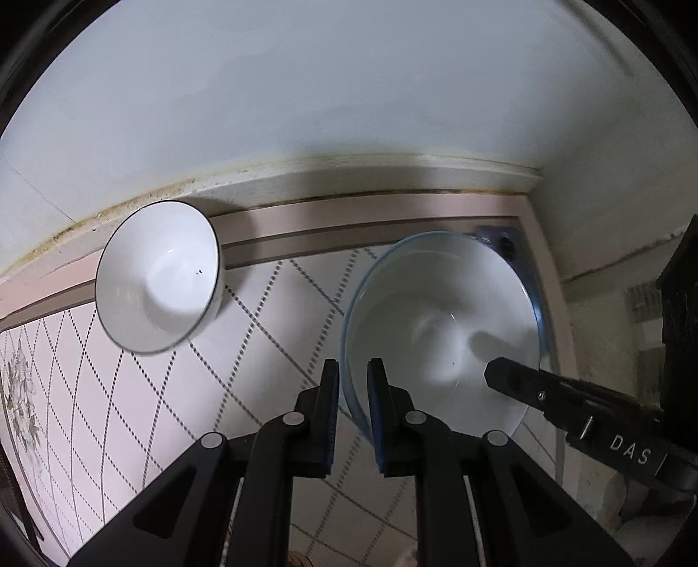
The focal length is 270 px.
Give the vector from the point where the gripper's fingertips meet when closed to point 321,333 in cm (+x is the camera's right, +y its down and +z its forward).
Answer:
(-2.7, -0.2, 10.4)

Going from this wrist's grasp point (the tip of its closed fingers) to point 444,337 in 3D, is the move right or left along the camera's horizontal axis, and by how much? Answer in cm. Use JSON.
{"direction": "right", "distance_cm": 5.8}

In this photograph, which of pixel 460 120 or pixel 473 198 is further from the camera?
pixel 473 198

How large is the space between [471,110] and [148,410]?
16.73 inches

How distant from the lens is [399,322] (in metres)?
0.16

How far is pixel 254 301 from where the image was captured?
0.23 m

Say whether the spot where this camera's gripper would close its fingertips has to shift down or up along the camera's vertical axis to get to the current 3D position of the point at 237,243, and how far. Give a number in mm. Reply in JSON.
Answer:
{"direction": "up", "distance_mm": 87}

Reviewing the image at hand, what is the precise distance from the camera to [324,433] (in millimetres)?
71

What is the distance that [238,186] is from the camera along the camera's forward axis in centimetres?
22.7

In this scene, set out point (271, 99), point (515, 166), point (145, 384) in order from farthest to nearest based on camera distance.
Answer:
point (515, 166) > point (145, 384) > point (271, 99)

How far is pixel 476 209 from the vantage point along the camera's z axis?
299mm

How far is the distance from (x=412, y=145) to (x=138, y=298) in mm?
324

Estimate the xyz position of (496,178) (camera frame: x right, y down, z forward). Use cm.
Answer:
(19.2, -15.7, 29.6)

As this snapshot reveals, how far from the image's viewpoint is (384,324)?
16.1cm

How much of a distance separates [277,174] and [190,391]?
0.22m

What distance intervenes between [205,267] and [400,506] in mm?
306

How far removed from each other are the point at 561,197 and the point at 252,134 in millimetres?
400

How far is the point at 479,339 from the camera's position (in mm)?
148

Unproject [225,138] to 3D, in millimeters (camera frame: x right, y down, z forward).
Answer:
(-111, -138, 186)

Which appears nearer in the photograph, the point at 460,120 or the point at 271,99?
the point at 271,99

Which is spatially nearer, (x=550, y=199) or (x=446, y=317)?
(x=446, y=317)

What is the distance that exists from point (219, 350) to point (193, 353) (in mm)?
27

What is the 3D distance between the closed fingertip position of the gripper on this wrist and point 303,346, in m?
0.11

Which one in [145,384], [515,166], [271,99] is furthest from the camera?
[515,166]

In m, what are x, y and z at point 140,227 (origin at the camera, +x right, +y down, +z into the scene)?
(-0.190, -0.062, 0.179)

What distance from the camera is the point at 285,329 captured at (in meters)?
0.23

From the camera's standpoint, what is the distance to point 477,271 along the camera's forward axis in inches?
5.38
